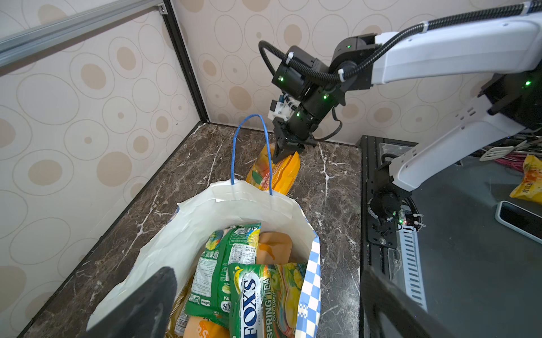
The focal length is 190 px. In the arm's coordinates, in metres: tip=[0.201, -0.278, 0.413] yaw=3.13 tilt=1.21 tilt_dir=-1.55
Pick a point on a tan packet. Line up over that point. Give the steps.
Tan packet: pixel (274, 248)
Spot straight below the gripper: (282, 328)
Gap right in the image ≈ -0.009 m
Gap up in the image ≈ 0.115 m
Image right, in the arm's axes = (cos(yaw), sin(yaw)) = (cos(3.13), sin(3.13)) = (-1.000, 0.012)
Image up, in the arm's axes = (-sin(yaw), cos(yaw)) = (-0.012, -1.000)
Move = gap right · image right + gap up · image up = -0.009 · (-1.000, 0.012) + 0.115 · (-0.012, -1.000) = (0.008, -0.115) m
New position = tip + move = (0.201, -0.278) + (0.008, -0.115) = (0.209, -0.393) m
Length of the move = √(0.008² + (-0.115)²) = 0.115 m
Lined up before the move (within 0.02 m)? 0.115 ≥ 0.02, so no
